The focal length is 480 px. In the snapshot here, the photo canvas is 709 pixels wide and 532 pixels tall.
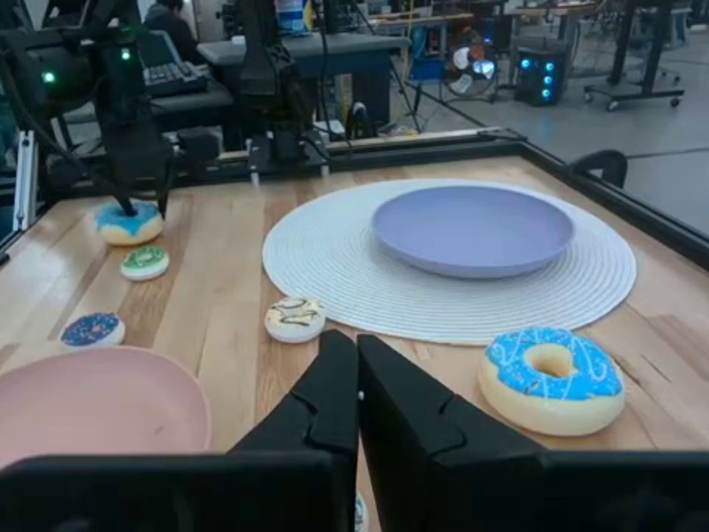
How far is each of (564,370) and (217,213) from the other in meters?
0.470

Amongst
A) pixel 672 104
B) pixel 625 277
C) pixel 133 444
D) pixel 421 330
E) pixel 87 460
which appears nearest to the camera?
pixel 87 460

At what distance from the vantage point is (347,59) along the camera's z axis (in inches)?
46.43

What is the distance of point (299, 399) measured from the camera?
73mm

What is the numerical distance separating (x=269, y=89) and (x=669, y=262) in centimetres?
50.5

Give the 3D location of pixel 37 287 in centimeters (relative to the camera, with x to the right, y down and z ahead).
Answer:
(-33.2, 2.2, 47.2)

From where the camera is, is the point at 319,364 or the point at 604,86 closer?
the point at 319,364

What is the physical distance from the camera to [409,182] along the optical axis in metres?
0.698

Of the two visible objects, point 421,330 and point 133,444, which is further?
point 421,330

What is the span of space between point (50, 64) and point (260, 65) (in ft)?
0.969

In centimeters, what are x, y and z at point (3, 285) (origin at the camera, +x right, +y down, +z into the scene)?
(-37.3, 2.1, 47.4)

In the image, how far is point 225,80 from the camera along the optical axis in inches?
42.40

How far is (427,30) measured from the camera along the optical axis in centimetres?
425.7

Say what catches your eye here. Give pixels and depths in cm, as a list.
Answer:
- blue donut (130,223): 52.8 cm

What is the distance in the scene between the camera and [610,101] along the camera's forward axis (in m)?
4.361

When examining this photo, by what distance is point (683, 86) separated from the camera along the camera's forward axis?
4.576m

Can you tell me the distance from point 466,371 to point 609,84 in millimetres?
4881

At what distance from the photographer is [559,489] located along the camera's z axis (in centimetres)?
3.7
